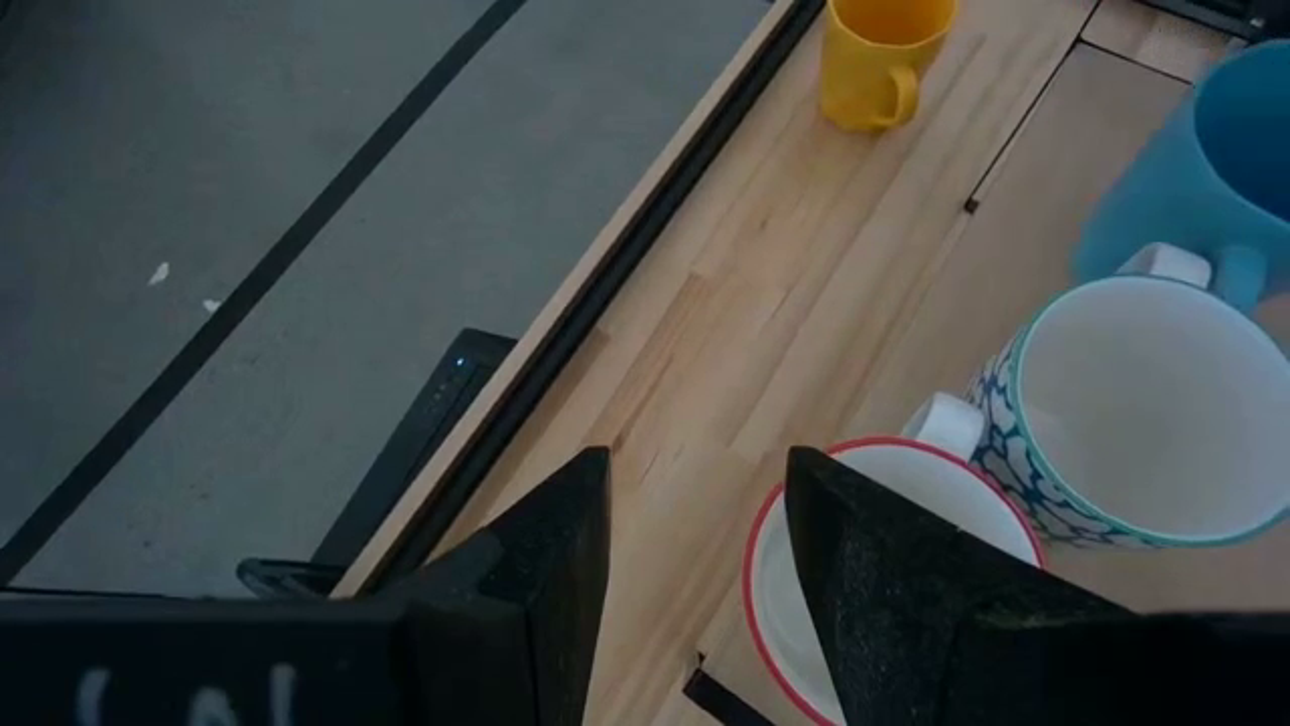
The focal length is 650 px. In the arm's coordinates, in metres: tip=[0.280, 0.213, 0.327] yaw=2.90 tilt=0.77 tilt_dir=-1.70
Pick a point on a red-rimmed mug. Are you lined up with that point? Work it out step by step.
Red-rimmed mug: at (777, 585)
Where the gripper would land, going straight down: (722, 612)
Gap right in the image ~ 0.017 m
Gap up in the image ~ -0.007 m (as if seen from straight overhead; perspective puts the point's pixel above the landing spot)
Image right, in the arm's axes = (cos(yaw), sin(yaw)) = (cos(2.90), sin(2.90)) = (-0.971, 0.239)
Image up, in the arm's axes = (-sin(yaw), cos(yaw)) = (-0.239, -0.971)
Move = gap right * image right + gap up * image up = 0.017 * (-0.971, 0.239) + (-0.007) * (-0.239, -0.971) = (-0.015, 0.011) m
Goal = tip + move = (0.280, 0.213) + (-0.015, 0.011) = (0.265, 0.224) m
Length of the move = sqrt((-0.015)**2 + 0.011**2) = 0.019 m
Lined up (within 0.02 m)? 0.019 < 0.02, so yes
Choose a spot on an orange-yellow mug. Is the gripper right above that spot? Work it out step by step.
Orange-yellow mug: at (883, 49)
Where the gripper would land, going straight down: (722, 612)
Gap right in the image ~ 0.121 m
Gap up in the image ~ 0.340 m
Image right, in the arm's axes = (cos(yaw), sin(yaw)) = (cos(2.90), sin(2.90)) = (-0.971, 0.239)
Image up, in the arm's axes = (-sin(yaw), cos(yaw)) = (-0.239, -0.971)
Move = gap right * image right + gap up * image up = 0.121 * (-0.971, 0.239) + 0.340 * (-0.239, -0.971) = (-0.199, -0.301) m
Goal = tip + move = (0.280, 0.213) + (-0.199, -0.301) = (0.081, -0.088) m
Length of the move = sqrt((-0.199)**2 + (-0.301)**2) = 0.361 m
Lined up (within 0.02 m)? 0.361 >= 0.02, so no
